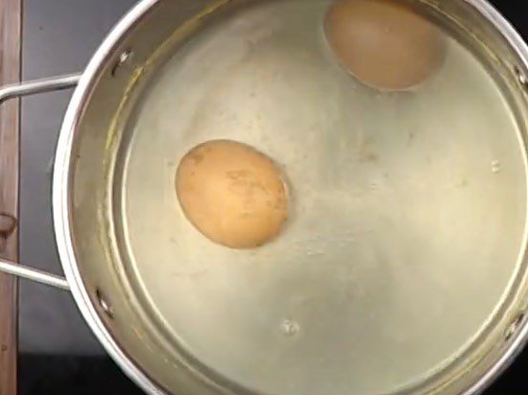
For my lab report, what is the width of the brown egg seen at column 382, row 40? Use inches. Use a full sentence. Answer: Width-wise, the brown egg seen at column 382, row 40 comes in at 1.6 inches.
